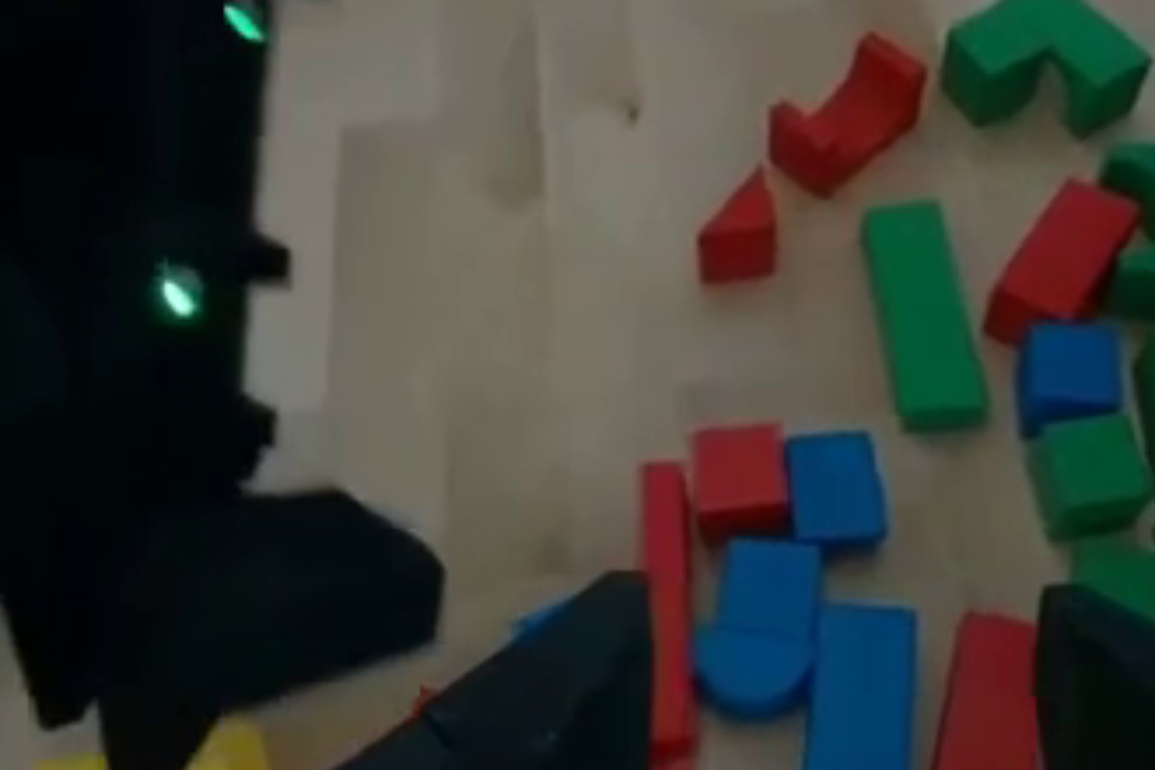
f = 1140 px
If this photo were placed immediately to the right of another photo, would the blue block at column 862, row 638 be closer to the join than to this photo's outer edge? no
Which side of the blue block at column 862, row 638 do I nudge, left or right, so it ends up closer to the middle of the image? right
